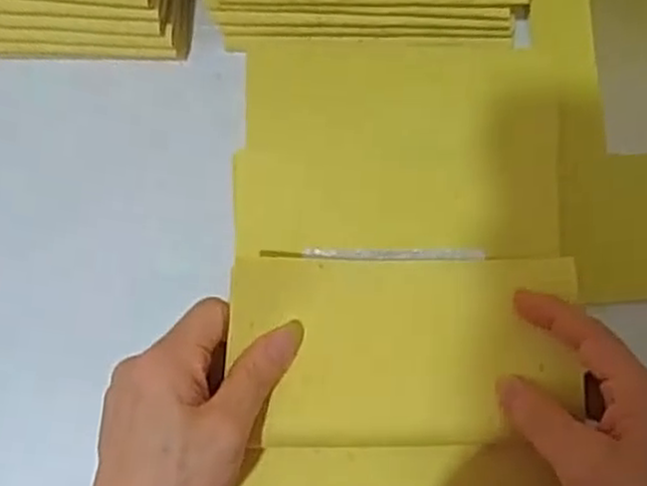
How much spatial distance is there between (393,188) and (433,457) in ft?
0.423

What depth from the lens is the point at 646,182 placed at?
39.5 cm

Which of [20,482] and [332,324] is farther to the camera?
[20,482]

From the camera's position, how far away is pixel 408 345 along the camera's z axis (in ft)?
1.148

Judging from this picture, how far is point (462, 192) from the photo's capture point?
372 millimetres

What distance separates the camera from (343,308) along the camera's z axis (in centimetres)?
35.5

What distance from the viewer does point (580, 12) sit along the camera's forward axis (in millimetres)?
429

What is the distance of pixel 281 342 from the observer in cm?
34.4

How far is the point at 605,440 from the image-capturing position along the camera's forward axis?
0.295 meters

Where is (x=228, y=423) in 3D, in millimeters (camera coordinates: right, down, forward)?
(-38, 73, 313)

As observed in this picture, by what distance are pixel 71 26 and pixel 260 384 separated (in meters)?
0.222

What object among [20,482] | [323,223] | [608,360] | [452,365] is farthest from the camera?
[20,482]

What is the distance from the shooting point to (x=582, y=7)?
0.430 m

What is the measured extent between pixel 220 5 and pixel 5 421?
312 mm

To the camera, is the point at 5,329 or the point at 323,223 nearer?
the point at 323,223

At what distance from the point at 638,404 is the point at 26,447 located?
0.407 meters

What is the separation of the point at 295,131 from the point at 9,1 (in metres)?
0.165

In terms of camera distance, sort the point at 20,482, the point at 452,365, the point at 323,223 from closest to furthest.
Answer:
the point at 452,365 < the point at 323,223 < the point at 20,482

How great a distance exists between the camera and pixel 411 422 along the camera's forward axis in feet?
1.127

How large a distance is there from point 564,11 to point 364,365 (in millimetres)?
233

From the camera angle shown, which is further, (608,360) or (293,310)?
(293,310)

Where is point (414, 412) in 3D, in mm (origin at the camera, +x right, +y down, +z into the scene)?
(41, 77, 344)

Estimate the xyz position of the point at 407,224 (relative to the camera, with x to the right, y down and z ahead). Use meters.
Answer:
(0.041, -0.009, 0.376)
